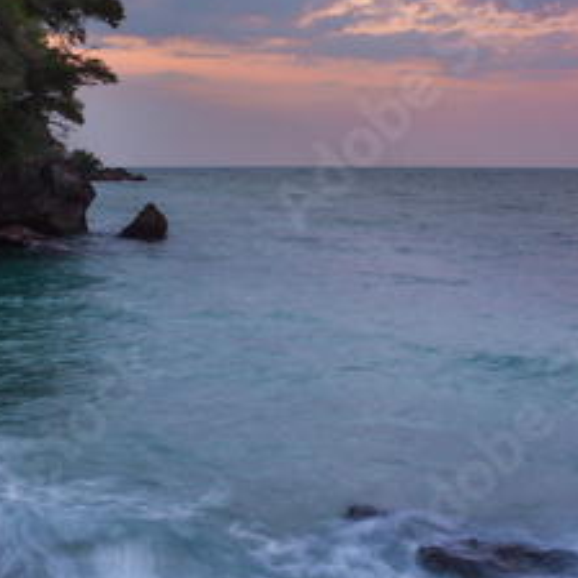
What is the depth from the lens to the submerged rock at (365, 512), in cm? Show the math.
Opposite edges: (344, 512), (386, 512)
Real size across the view ~ 37.4 cm
Apparent size = 386 - 344 = 42 px
Focal length ~ 900 px
Distance from the camera = focal length * real size / apparent size = 900 * 37.4 / 42 = 801.4 cm
